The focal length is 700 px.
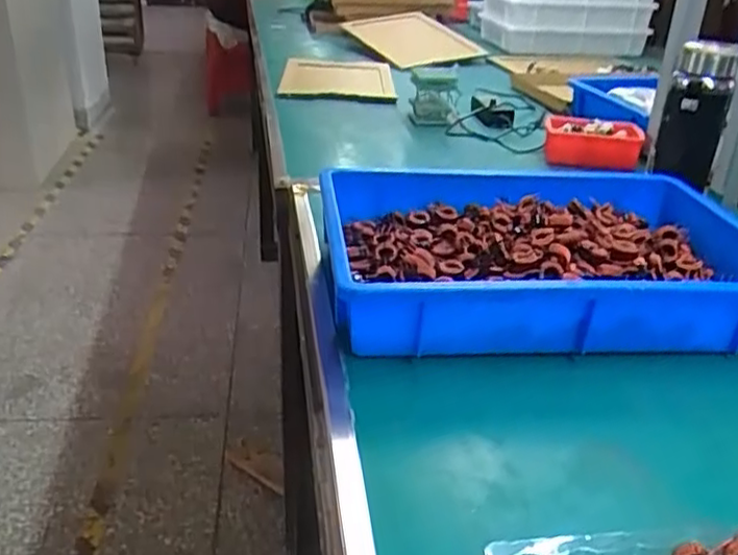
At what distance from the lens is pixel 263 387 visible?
158.9 cm

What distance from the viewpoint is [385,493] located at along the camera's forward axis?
1.592 feet

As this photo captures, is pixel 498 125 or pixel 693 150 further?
pixel 498 125

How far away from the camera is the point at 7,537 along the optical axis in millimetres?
1256

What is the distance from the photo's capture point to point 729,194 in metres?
1.017

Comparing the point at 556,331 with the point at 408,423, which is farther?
the point at 556,331

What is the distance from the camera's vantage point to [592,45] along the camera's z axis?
2325 millimetres

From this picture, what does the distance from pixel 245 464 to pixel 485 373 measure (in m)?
0.933

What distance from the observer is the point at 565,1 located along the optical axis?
7.882ft

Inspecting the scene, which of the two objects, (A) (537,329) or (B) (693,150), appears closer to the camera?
(A) (537,329)

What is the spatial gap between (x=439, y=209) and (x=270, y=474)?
0.796 meters

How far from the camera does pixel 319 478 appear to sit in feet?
1.589

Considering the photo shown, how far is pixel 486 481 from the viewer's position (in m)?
0.485

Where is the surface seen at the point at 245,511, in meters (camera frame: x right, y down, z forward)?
(-0.252, 0.477, 1.422)

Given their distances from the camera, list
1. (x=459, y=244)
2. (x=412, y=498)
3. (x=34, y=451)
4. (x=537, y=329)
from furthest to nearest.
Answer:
(x=34, y=451), (x=459, y=244), (x=537, y=329), (x=412, y=498)

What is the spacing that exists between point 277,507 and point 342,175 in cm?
87.9

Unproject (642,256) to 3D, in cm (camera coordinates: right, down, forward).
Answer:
(27.4, -2.1, 69.8)

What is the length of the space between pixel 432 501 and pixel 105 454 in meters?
1.184

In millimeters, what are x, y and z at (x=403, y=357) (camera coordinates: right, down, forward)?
(30, 69, 607)

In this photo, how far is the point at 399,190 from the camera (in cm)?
80.7

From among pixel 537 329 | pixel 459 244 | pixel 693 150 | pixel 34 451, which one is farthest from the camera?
pixel 34 451

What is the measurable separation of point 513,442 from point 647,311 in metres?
0.192

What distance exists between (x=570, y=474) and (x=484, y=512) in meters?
0.081
